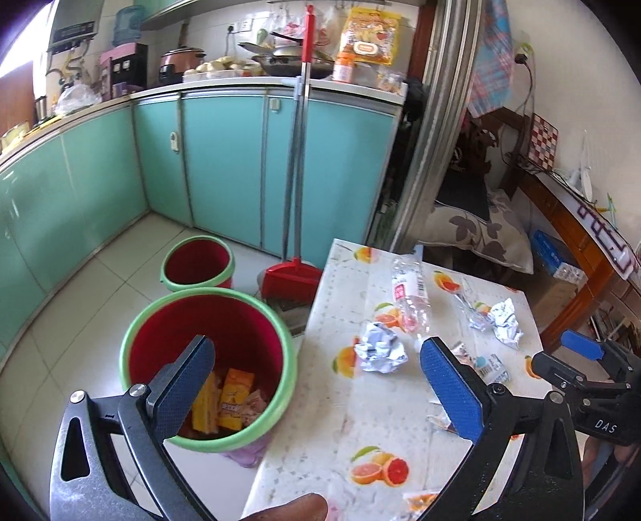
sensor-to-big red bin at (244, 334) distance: 41.6 centimetres
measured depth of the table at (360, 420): 27.3 centimetres
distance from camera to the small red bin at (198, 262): 83.6 centimetres
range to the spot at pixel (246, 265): 107.8 centimetres
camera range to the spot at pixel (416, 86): 75.6 centimetres
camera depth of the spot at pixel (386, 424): 27.0 centimetres
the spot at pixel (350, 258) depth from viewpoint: 50.5 centimetres
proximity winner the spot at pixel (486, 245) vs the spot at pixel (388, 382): the spot at pixel (388, 382)
